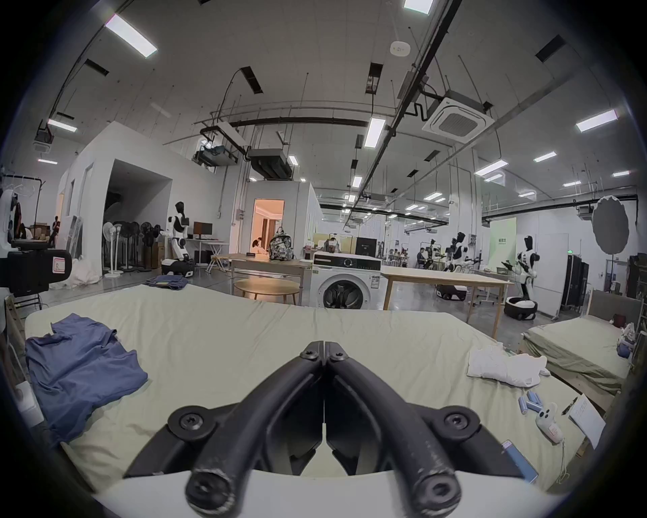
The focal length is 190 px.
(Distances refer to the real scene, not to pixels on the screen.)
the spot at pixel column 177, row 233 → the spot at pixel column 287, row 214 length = 3.93m.
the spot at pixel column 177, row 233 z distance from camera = 3.17m.
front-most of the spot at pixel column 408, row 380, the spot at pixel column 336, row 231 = The spot at pixel column 408, row 380.
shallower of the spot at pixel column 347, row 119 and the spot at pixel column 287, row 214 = The spot at pixel column 347, row 119.
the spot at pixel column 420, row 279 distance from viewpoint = 1.56m.
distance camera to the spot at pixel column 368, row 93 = 3.96m.
